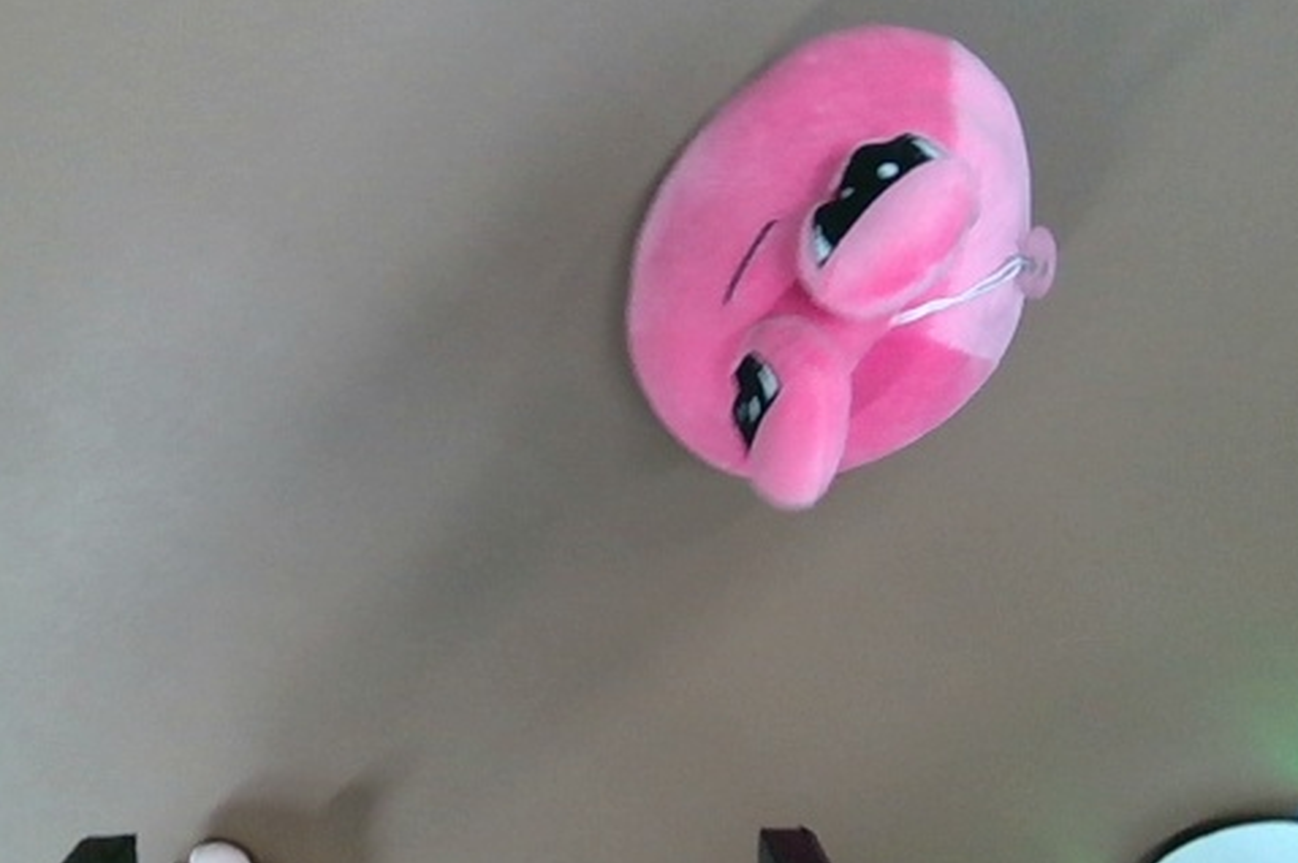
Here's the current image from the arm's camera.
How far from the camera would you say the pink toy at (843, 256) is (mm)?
approx. 325 millimeters

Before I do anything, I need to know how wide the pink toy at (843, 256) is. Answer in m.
approx. 0.184 meters

